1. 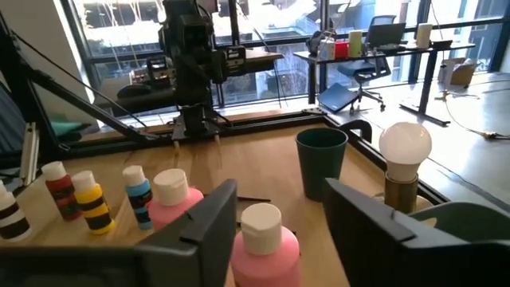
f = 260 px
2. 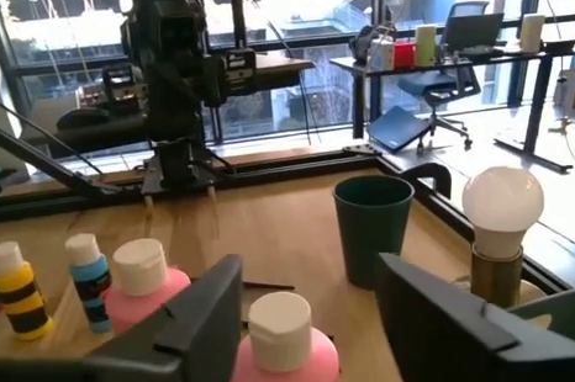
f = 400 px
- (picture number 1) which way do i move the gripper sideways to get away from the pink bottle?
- right
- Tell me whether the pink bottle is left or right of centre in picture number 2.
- left
